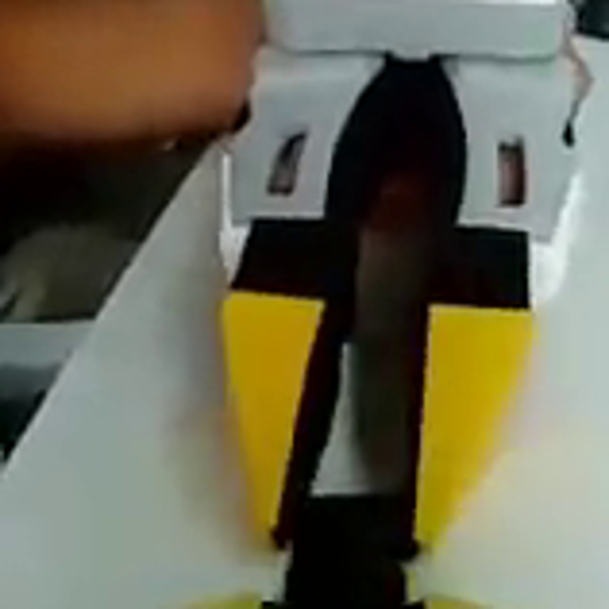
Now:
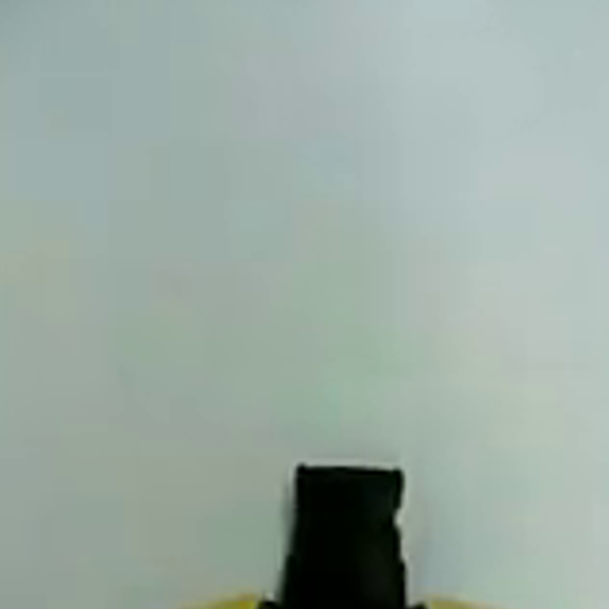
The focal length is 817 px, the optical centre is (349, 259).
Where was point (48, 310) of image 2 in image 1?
out of view
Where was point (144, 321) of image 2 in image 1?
out of view
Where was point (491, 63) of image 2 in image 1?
out of view
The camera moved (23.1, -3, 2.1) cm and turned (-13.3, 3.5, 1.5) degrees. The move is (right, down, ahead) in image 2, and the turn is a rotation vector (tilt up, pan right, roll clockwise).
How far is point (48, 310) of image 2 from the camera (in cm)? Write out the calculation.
Same point in image 1: out of view, so can't triangulate
Depth ≈ 18.6 cm
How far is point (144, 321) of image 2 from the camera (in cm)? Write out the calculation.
Same point in image 1: out of view, so can't triangulate
Depth ≈ 18.3 cm
